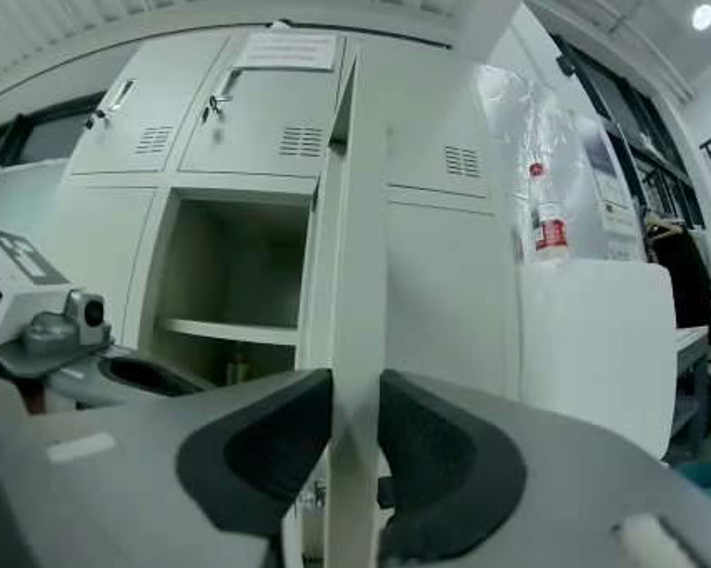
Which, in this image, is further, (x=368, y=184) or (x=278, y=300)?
(x=278, y=300)

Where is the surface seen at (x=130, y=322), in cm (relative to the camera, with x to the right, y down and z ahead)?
(-33.2, 6.8, 30.5)

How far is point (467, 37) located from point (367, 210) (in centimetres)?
162.9

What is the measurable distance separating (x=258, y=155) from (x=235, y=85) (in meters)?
0.196

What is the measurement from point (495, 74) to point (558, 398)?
0.796 m

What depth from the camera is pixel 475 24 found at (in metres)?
0.818

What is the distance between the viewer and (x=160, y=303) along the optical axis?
34.8 cm

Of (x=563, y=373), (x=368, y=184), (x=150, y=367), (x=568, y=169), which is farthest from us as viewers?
(x=568, y=169)

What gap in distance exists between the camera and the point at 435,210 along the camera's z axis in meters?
0.384

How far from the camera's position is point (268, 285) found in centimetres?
72.5

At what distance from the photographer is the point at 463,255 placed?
37.9 cm

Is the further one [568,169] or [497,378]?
[568,169]

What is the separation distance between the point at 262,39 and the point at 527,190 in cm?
69.2

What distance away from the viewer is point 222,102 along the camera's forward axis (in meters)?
0.370

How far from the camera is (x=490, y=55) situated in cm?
98.9

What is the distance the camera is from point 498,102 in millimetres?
478

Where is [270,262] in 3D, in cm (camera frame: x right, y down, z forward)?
(-25.5, -6.2, 73.2)

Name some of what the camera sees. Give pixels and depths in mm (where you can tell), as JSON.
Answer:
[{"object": "white cabinet", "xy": [603, 342]}, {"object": "bottle", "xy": [541, 212], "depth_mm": 421}, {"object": "locker door", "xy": [357, 242], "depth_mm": 111}]
